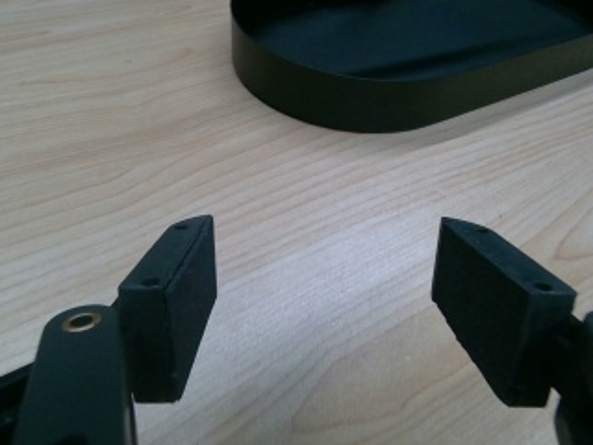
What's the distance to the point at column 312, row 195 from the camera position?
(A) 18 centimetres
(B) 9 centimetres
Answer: A
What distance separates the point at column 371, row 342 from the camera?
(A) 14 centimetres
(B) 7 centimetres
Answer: A
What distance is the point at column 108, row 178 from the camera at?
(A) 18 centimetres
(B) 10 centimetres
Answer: A
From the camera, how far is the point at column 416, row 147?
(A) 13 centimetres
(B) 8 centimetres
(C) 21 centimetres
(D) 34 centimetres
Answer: C
